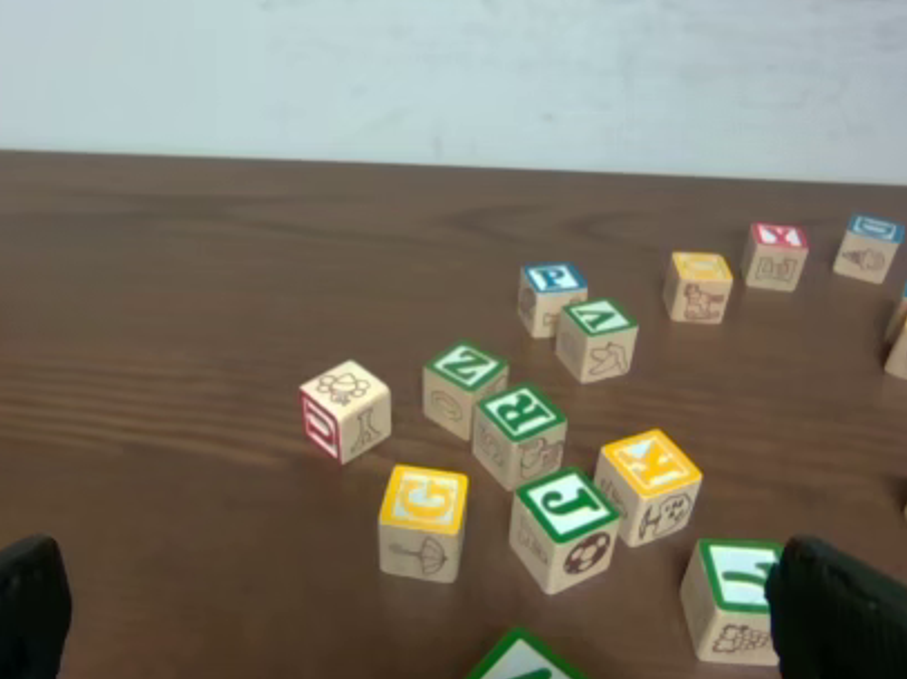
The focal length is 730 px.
Input: The block at column 648, row 479 — how far ahead of the fingertips along the approach axis?
Output: 6.2in
Input: Can you see if the block at column 648, row 479 is left of the fingertips?
Output: no
Input: Exercise: find the lateral displacement from the fingertips to the cube at column 425, row 494.
Output: right: 0.2in
Input: how far do I still have to push forward to be even with the cube at column 425, row 494
Output: 5.9in
